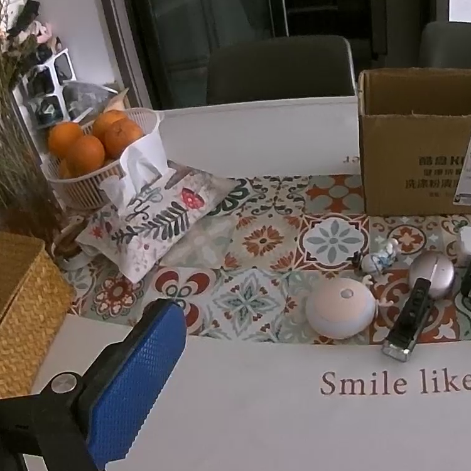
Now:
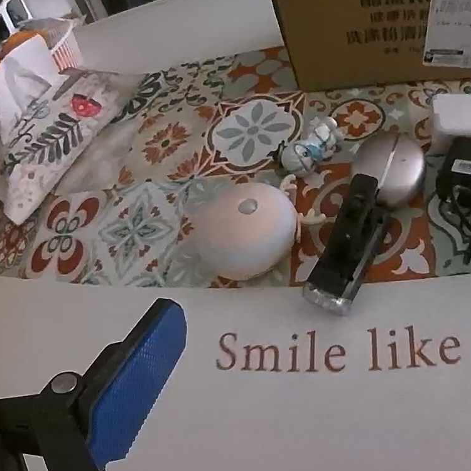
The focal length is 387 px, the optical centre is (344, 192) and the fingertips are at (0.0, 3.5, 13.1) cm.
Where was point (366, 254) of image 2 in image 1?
[420, 326]
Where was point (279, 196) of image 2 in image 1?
[365, 288]
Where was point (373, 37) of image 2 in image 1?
[423, 185]
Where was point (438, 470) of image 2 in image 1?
[464, 451]
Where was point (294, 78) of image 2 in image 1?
[363, 205]
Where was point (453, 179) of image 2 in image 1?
out of view
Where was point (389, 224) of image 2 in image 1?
[431, 309]
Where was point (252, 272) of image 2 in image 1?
[347, 335]
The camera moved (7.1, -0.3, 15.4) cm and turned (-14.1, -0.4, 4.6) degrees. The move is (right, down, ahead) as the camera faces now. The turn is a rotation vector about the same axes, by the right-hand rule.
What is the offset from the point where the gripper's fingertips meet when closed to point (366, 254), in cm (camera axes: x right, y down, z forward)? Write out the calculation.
Match in image 1: (420, 326)
Lens distortion: too large to triangulate
Depth ≈ 22.9 cm
Right of the camera = (x - centre x) * depth / focal length = (366 - 344) * 22.9 / 387 = 1.3 cm
Down from the camera = (y - centre y) * depth / focal length = (254 - 192) * 22.9 / 387 = 3.7 cm
From the fingertips = (right, down, depth) - fingertips = (1.3, 3.7, 22.9) - (0.0, 3.5, 13.1) = (1.3, 0.2, 9.8) cm
Would the fingertips close on that exact spot? no
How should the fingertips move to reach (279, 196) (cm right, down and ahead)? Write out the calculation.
Match in image 1: (365, 288)
Lens distortion: small
Corrected for the turn = (365, 288) rotated by (14.1, 0.4, -4.6) degrees = (371, 189)
Parallax in x = 371 - 279 = 92 px
Pixels from centre = 371 - 344 = 27 px
Depth = (focal length * move right - pixels from centre * move ahead) / parallax = (387 * 7.1 - 27 * 15.4) / 92 = (2747.7 - 415.8) / 92 = 2331.9 / 92 = 25.3 cm
Right of the camera = (x - centre x) * depth / focal length = (279 - 344) * 25.3 / 387 = -4.2 cm
Down from the camera = (y - centre y) * depth / focal length = (196 - 192) * 25.3 / 387 = 0.3 cm
From the fingertips = (right, down, depth) - fingertips = (-4.2, 0.3, 25.3) - (0.0, 3.5, 13.1) = (-4.2, -3.2, 12.2) cm
Would the fingertips close on that exact spot? no
